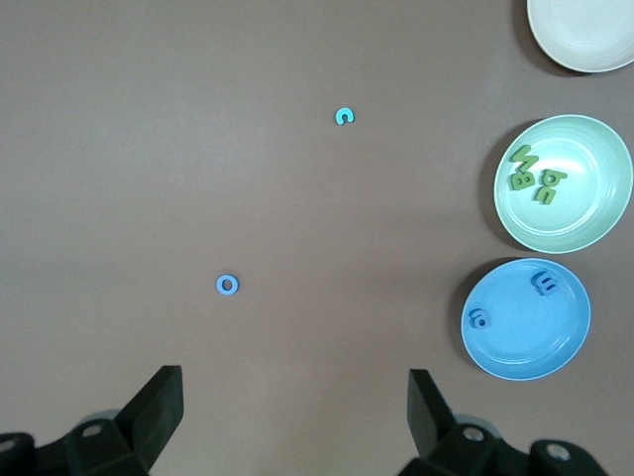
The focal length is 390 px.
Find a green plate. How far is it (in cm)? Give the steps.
Pixel: (562, 187)
Edges: (563, 115), (563, 252)
Size in the image = 252 - 115 = 137 px
Physical size ≈ 19.6 cm
Distance from the camera = focal length · physical size / size in the image = 390 · 19.6 / 137 = 55.8 cm
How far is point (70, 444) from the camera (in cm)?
10.3
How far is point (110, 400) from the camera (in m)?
0.640
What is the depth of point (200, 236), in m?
0.591
